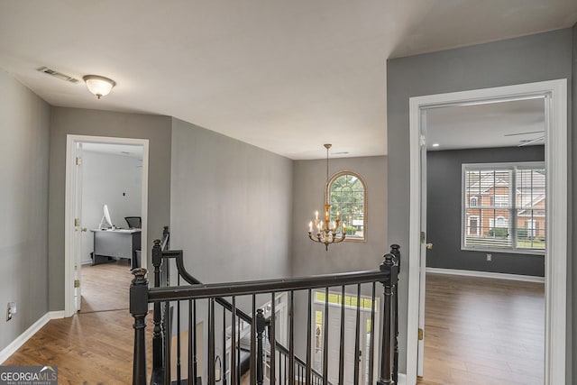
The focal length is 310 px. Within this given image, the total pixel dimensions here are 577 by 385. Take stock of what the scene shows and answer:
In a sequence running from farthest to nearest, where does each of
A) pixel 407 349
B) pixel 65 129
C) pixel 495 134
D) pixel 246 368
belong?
1. pixel 246 368
2. pixel 495 134
3. pixel 65 129
4. pixel 407 349

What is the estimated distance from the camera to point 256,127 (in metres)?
4.62

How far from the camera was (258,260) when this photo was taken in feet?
20.8

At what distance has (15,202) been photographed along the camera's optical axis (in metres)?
2.88

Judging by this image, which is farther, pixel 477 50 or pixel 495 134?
pixel 495 134

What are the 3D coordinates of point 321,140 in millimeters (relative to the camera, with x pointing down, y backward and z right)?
(-927, -5445, 583)

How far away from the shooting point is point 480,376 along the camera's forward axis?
2.42 m

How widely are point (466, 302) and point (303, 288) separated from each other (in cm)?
384

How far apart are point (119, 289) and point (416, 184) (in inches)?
184

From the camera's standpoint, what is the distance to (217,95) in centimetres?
323

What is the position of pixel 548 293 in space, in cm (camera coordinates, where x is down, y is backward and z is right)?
(62, -188, 159)

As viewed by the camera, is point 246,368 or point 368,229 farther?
point 368,229

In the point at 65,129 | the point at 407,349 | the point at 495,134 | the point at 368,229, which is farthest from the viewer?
the point at 368,229

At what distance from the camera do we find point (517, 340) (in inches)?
121

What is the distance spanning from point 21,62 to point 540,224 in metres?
7.73

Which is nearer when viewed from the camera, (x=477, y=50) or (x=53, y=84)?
(x=477, y=50)

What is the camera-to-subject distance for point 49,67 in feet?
8.38

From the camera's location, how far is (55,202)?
358 centimetres

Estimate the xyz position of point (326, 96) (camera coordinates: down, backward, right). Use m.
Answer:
(-1.01, -3.24, 0.40)

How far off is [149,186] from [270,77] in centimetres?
219

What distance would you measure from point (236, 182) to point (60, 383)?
3640mm

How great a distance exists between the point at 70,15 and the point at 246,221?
14.3 ft

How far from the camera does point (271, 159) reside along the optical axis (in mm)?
6852
